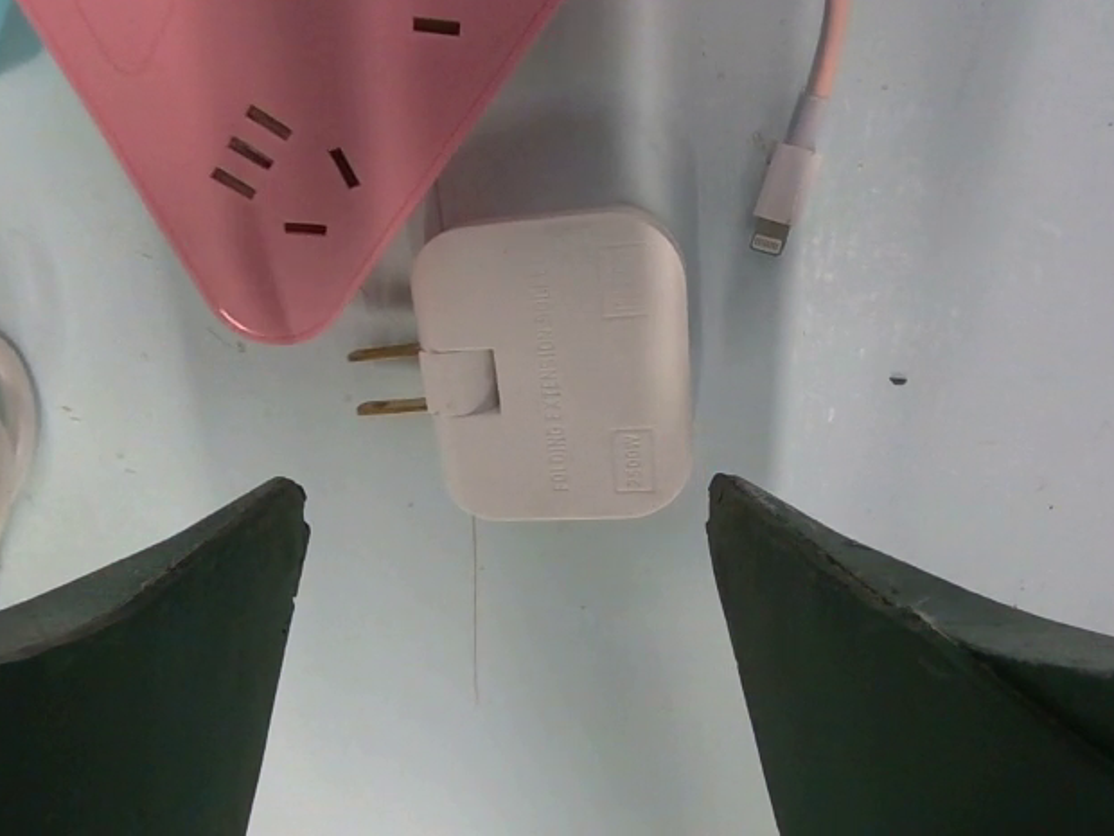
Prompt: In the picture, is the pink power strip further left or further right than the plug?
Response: Left

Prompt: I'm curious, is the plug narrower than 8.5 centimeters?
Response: Yes

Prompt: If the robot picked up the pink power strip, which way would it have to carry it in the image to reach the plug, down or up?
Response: Down

